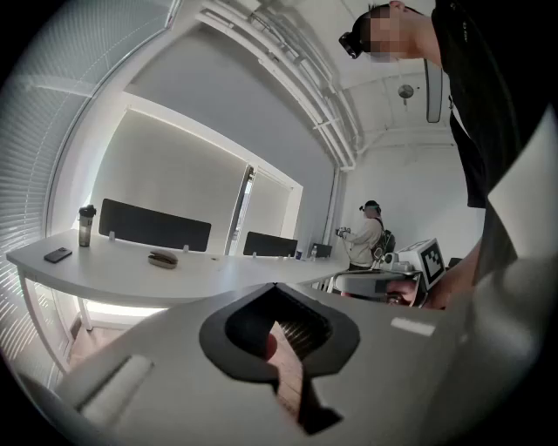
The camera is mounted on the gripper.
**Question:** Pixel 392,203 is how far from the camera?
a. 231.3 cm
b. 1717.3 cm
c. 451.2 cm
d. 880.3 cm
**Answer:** a.

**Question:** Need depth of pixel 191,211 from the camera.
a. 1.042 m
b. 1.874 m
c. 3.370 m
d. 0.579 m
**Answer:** a.

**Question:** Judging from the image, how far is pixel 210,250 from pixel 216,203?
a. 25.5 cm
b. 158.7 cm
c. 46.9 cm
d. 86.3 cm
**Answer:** c.

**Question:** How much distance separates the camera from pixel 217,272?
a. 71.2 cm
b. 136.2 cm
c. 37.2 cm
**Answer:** a.

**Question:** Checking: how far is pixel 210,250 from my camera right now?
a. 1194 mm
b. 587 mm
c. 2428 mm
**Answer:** a.

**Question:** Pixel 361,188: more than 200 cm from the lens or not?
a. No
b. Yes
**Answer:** b.

